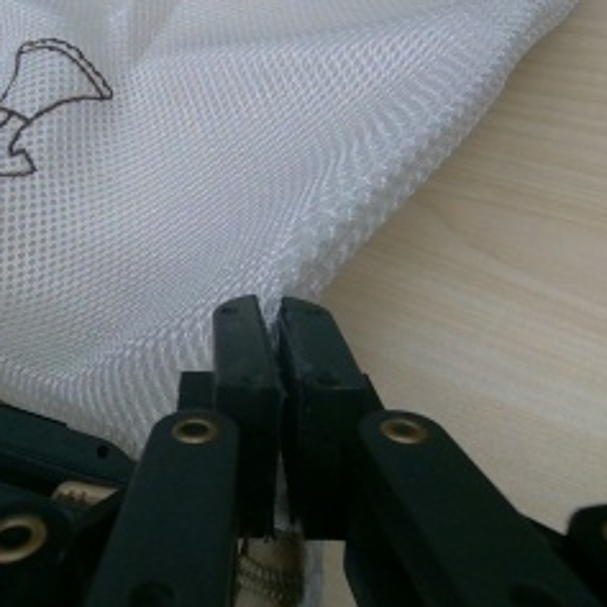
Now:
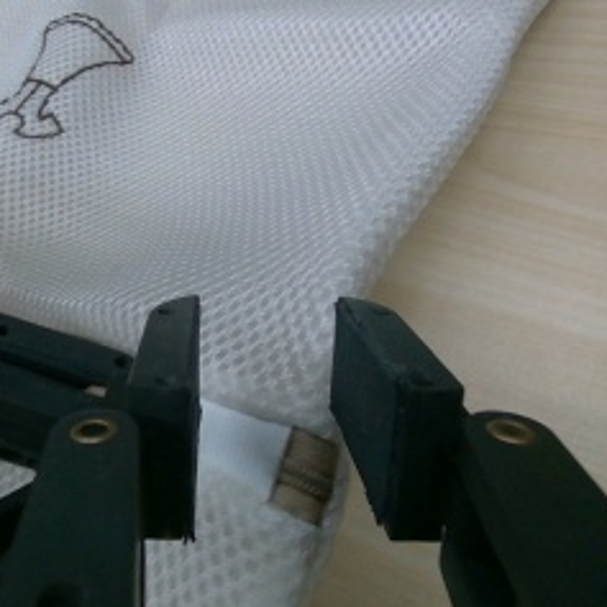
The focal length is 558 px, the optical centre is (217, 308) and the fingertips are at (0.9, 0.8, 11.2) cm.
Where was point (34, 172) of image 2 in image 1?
[3, 215]
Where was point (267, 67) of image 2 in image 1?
[249, 102]
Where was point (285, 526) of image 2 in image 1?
out of view
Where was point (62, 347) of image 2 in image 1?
[40, 436]
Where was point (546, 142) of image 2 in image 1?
[529, 220]
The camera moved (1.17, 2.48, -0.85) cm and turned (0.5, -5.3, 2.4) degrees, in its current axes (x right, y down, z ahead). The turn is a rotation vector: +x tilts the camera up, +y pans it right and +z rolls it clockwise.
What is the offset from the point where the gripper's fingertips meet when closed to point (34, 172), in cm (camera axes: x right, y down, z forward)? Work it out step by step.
Same point in image 1: (3, 215)
Lens distortion: small
Without the rotation = (3, 215) rotated by (-0.5, 5.3, -2.4) degrees = (57, 230)
Shift in y = 230 - 172 = 58 px
Pixels from centre = 230 - 308 = -78 px
Depth = (focal length * move down - pixels from centre * move ahead) / shift = (558 * 2.48 - (-78) * (-0.85)) / 58 = (1383.84 - 66.3) / 58 = 1317.54 / 58 = 22.7 cm
Right of the camera = (x - centre x) * depth / focal length = (34 - 217) * 22.7 / 558 = -7.4 cm
Down from the camera = (y - centre y) * depth / focal length = (172 - 308) * 22.7 / 558 = -5.5 cm
From the fingertips = (right, down, depth) - fingertips = (-7.4, -5.5, 22.7) - (0.9, 0.8, 11.2) = (-8.3, -6.3, 11.5) cm
Is that point where the fingertips would close? no
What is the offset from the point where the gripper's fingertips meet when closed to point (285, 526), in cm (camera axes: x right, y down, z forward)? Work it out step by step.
Same point in image 1: out of view, so can't triangulate
Depth ≈ 10.0 cm
Right of the camera = (x - centre x) * depth / focal length = (285 - 217) * 10.0 / 558 = 1.2 cm
Down from the camera = (y - centre y) * depth / focal length = (526 - 308) * 10.0 / 558 = 3.9 cm
From the fingertips = (right, down, depth) - fingertips = (1.2, 3.9, 10.0) - (0.9, 0.8, 11.2) = (0.3, 3.1, -1.2) cm
Is that point where the fingertips would close? no
